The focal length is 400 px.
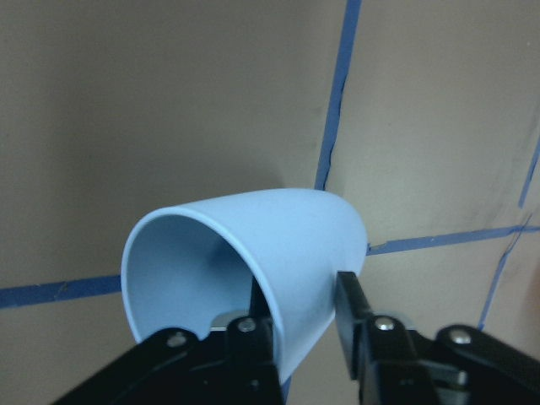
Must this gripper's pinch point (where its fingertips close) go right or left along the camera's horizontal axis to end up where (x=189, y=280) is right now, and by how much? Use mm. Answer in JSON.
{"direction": "left", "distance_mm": 54}

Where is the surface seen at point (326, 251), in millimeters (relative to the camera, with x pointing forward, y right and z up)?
(162, 20, -20)

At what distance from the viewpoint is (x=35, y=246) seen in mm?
177

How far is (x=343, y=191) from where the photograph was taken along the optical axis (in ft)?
0.850

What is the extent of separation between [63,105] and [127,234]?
0.066 m

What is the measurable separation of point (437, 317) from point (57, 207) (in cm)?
32.9

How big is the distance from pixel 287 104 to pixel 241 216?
0.314 feet

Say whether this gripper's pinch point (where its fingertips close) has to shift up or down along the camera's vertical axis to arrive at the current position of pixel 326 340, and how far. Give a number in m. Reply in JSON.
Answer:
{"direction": "down", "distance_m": 0.066}

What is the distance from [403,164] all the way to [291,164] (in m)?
0.094

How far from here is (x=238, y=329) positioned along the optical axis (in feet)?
0.368

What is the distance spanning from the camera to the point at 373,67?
239 mm

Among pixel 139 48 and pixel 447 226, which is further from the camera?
pixel 447 226

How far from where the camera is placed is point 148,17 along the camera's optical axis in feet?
0.558

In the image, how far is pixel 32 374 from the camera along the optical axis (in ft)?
0.637

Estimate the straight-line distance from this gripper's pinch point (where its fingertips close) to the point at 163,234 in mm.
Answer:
68

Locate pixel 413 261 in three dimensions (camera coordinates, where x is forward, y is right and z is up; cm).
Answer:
(32.1, 11.1, -5.0)

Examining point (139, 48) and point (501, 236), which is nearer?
point (139, 48)

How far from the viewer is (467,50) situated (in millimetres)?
276

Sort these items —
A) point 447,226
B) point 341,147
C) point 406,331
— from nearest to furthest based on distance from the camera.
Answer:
point 406,331 → point 341,147 → point 447,226

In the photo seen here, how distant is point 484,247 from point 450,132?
138 mm

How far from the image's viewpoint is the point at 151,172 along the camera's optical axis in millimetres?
192

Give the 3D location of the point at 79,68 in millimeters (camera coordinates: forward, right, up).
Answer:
(164, -82, 55)

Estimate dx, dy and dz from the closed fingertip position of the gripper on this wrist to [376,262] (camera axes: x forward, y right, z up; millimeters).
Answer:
(140, 64, -8)

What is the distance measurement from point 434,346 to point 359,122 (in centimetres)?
16.6

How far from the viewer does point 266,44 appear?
0.201m

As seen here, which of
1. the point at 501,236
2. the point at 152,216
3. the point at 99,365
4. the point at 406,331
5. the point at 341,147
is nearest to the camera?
the point at 406,331

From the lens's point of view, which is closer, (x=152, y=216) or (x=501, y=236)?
(x=152, y=216)
